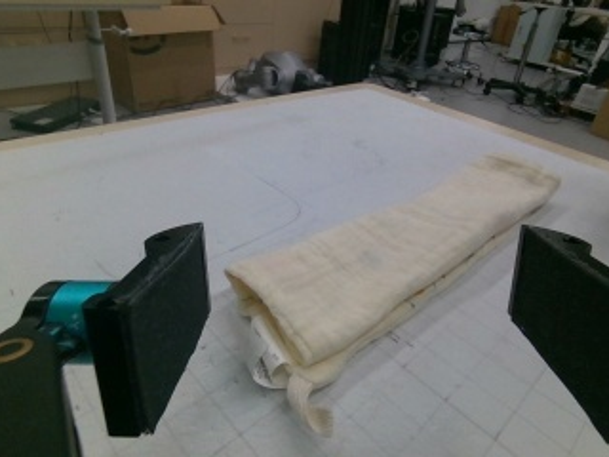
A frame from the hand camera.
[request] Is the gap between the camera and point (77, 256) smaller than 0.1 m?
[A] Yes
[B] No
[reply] [B]
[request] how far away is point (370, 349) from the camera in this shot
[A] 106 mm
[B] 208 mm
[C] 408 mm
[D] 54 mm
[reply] [B]
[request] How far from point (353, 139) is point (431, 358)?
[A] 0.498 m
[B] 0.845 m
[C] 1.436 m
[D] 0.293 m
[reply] [D]
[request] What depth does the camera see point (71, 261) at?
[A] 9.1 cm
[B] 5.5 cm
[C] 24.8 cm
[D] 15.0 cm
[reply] [C]
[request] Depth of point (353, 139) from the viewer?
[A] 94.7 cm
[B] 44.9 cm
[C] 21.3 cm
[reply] [B]
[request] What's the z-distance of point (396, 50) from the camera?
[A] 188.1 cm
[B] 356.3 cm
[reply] [B]
